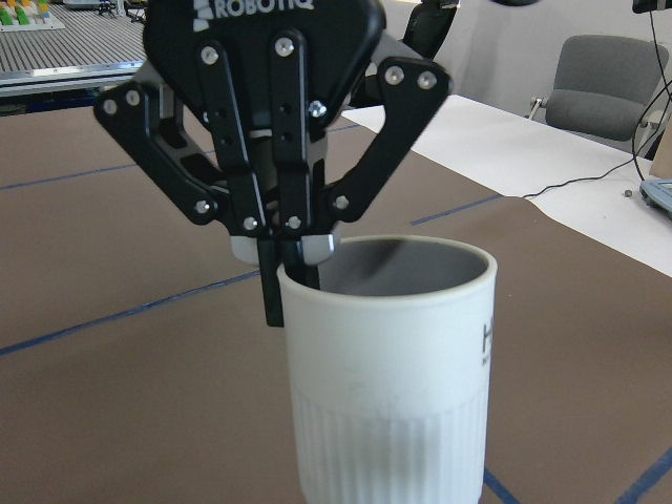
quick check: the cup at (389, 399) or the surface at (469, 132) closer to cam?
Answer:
the cup at (389, 399)
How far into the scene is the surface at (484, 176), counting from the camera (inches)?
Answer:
43.2 in
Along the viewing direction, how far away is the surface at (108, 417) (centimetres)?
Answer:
40.2 cm
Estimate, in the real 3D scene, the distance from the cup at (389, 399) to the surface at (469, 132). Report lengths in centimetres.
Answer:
130.0 cm
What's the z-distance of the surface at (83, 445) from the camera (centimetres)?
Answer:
37.8 cm
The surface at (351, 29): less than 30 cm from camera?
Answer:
yep
